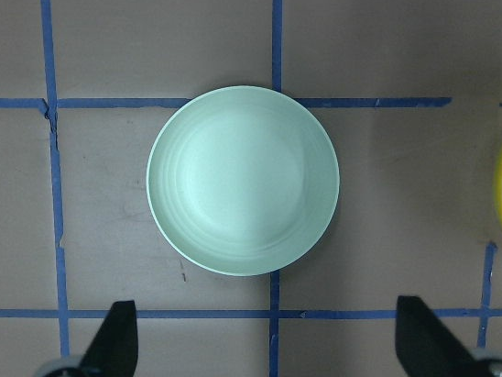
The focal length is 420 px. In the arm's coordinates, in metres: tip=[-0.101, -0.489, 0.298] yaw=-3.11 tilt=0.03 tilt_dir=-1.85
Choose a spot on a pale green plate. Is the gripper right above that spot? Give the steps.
Pale green plate: at (243, 179)
Where the gripper would land: (241, 187)
Error right in the picture ~ 0.002 m
Error up in the picture ~ 0.009 m
Picture right, in the arm's axes = (cos(yaw), sin(yaw)) = (cos(-3.11), sin(-3.11)) = (-1.000, -0.032)
Picture up, in the arm's axes = (-sin(yaw), cos(yaw)) = (0.032, -1.000)
Move = error right * picture right + error up * picture up = 0.002 * (-1.000, -0.032) + 0.009 * (0.032, -1.000) = (-0.002, -0.009) m
Target = tip + move = (-0.101, -0.489) + (-0.002, -0.009) = (-0.103, -0.498) m
Length of the move = sqrt((-0.002)**2 + (-0.009)**2) = 0.009 m
Lined up (within 0.02 m)? 0.009 < 0.02, so yes
